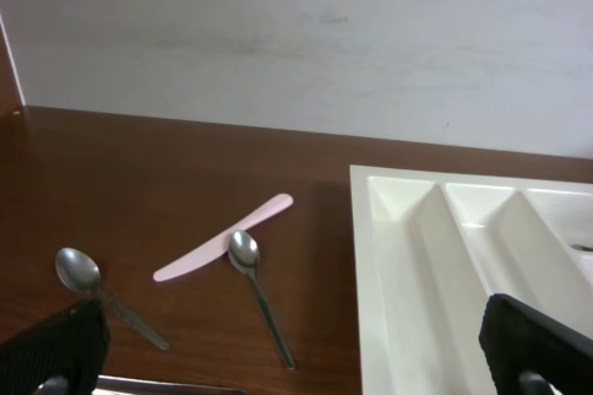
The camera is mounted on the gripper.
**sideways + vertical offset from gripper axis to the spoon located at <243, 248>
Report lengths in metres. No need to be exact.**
left by 0.05 m; down by 0.14 m

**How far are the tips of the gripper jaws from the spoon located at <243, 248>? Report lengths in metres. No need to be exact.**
~0.26 m

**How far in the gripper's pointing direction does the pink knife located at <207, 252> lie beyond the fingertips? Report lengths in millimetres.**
~229 mm

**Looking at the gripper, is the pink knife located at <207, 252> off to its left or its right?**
left

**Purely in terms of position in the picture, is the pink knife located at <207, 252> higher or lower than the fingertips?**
higher

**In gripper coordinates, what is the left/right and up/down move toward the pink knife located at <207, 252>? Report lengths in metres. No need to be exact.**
left by 0.08 m; down by 0.15 m

